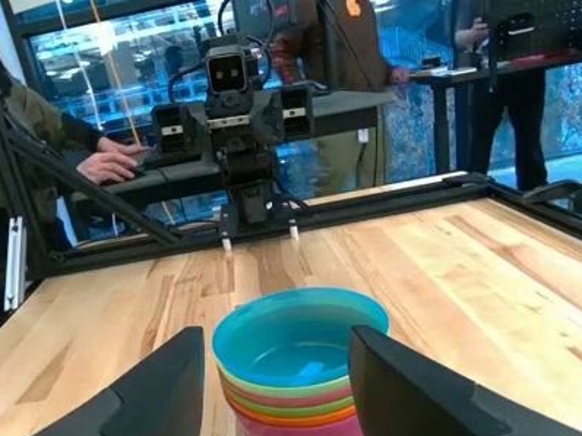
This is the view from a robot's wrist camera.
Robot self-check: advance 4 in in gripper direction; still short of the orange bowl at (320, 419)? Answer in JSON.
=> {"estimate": true}
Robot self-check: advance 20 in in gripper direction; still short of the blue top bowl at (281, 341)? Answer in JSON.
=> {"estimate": false}
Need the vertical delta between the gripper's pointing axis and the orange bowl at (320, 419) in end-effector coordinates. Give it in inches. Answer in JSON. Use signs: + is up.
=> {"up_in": -4.9}
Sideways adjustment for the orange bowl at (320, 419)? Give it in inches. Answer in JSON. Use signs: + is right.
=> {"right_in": 1.5}
